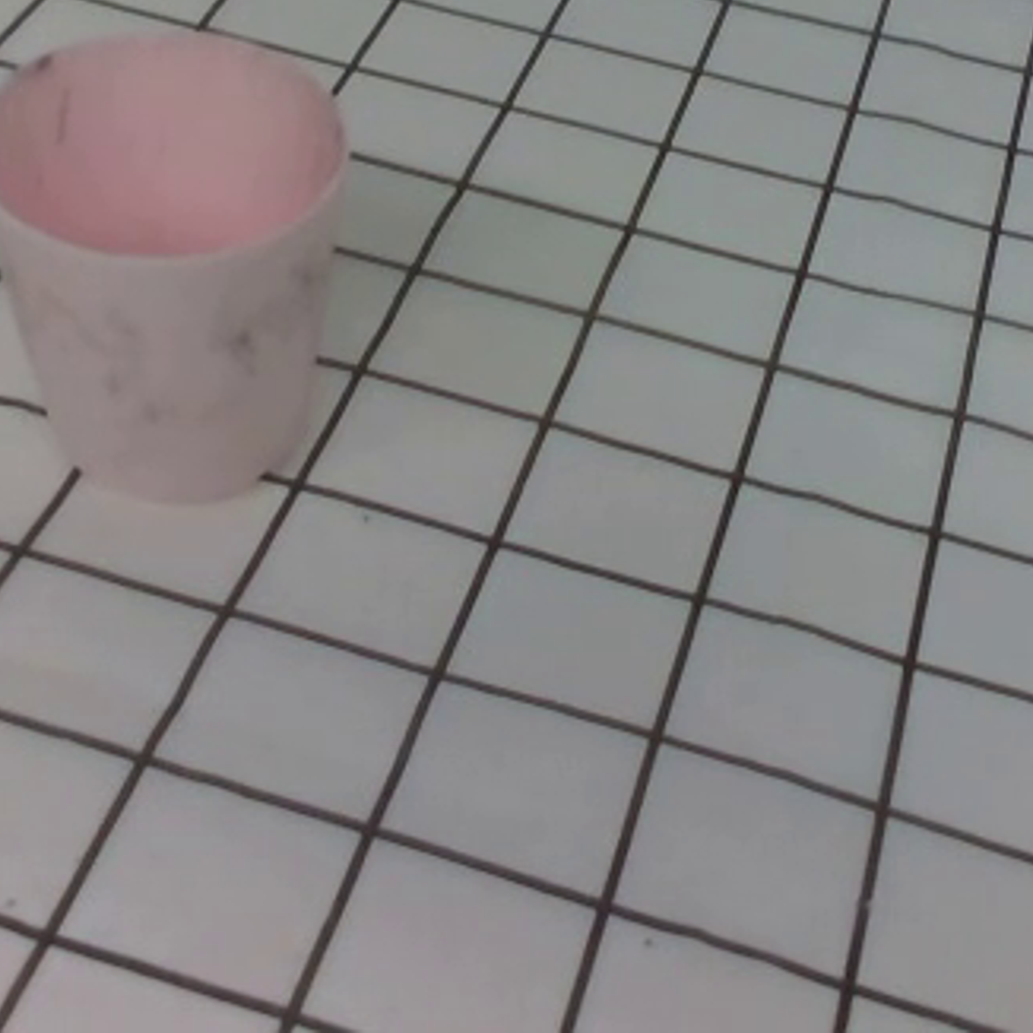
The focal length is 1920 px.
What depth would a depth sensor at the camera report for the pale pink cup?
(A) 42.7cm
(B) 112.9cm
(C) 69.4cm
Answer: A
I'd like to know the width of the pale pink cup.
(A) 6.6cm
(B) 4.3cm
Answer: A
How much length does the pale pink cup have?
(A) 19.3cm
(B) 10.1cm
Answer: B
